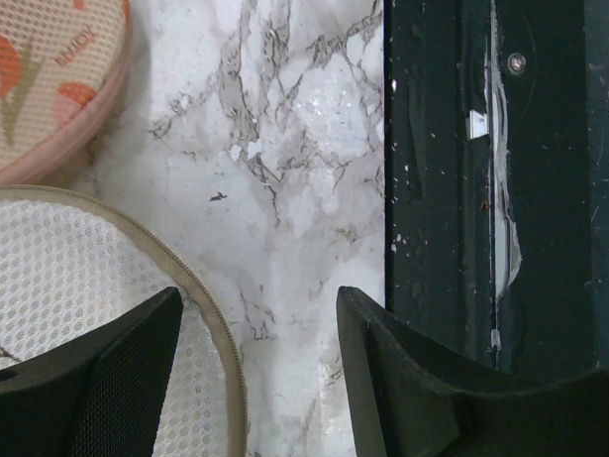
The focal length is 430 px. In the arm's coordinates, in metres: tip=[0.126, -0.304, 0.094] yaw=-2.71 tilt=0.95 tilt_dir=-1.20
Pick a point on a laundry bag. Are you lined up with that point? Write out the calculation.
Laundry bag: at (24, 283)
Where the gripper would land, going straight down: (248, 288)
Offset right in the picture ≈ -0.088 m
Offset up in the picture ≈ 0.004 m
Picture right, in the arm's axes = (cos(yaw), sin(yaw)) = (cos(-2.71), sin(-2.71)) = (-0.908, -0.418)
Picture up, in the arm's axes = (-sin(yaw), cos(yaw)) = (0.418, -0.908)
Move = offset right × picture right + offset up × picture up = -0.088 × (-0.908, -0.418) + 0.004 × (0.418, -0.908) = (0.082, 0.033) m
Target = tip + move = (0.126, -0.304) + (0.082, 0.033) = (0.208, -0.271) m
Distance to move = √(0.082² + 0.033²) = 0.088 m
Lined up (within 0.02 m)? 0.088 ≥ 0.02, so no
